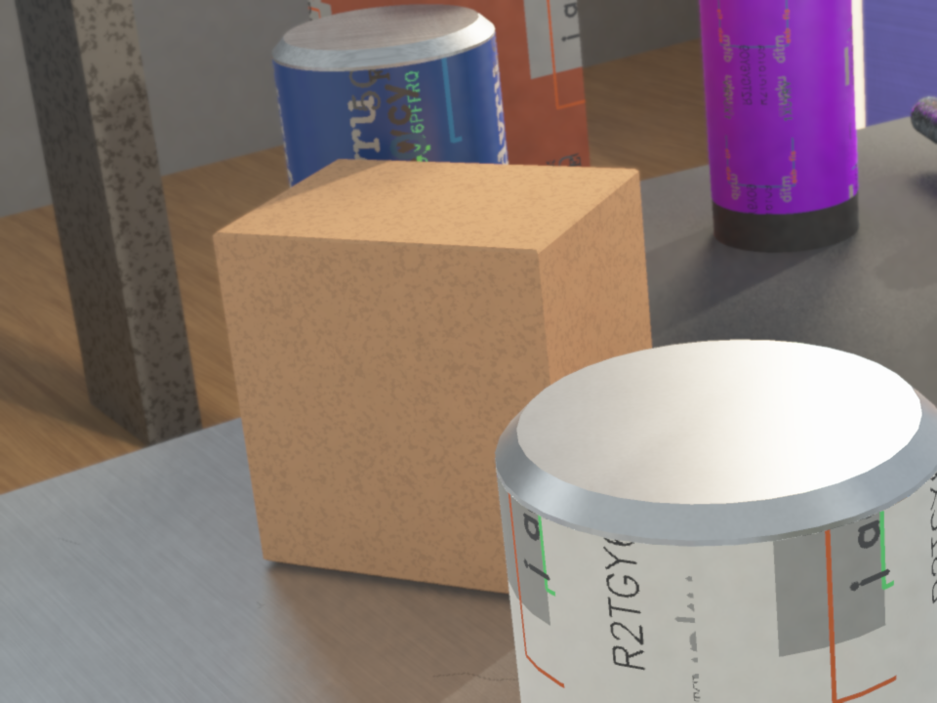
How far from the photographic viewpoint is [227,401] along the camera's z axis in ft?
9.531

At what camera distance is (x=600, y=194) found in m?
0.495

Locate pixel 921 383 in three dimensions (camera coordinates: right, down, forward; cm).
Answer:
(13.8, 1.0, 59.9)

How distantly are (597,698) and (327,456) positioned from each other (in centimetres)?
20.9

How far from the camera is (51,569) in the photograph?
544 millimetres

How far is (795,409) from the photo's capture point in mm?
322

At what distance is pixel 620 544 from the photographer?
297 millimetres

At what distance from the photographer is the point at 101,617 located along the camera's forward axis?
20.26 inches

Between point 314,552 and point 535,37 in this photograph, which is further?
point 535,37

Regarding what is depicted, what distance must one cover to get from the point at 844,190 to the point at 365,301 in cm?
29.1

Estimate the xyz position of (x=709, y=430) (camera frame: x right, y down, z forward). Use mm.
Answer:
(39, 13, 318)

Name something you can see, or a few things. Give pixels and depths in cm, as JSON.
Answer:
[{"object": "box", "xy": [417, 348], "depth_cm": 48.5}]

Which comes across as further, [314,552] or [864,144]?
[864,144]

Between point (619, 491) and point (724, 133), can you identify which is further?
point (724, 133)

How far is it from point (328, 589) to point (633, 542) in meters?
0.232

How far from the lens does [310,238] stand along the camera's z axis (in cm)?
48.7

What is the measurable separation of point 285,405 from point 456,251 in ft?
0.233

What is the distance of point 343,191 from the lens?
521mm
